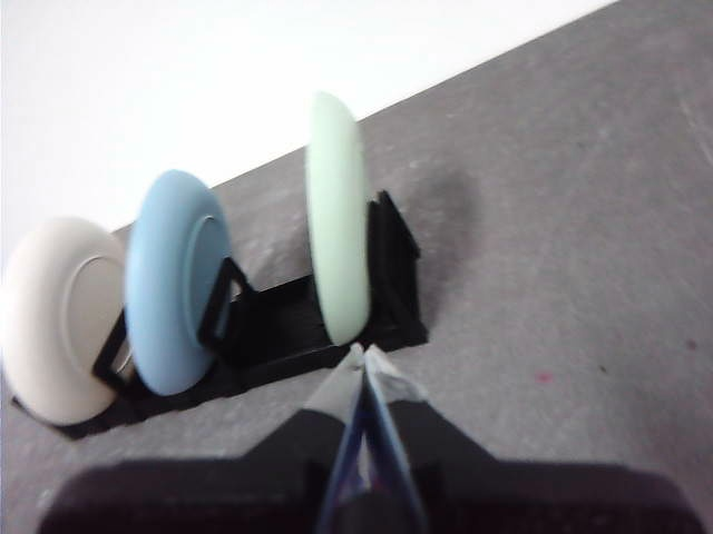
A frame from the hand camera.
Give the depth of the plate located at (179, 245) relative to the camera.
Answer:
It's about 38.2 cm away.
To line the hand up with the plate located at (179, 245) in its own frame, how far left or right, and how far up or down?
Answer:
Move the gripper 14.0 cm left and 5.1 cm down.
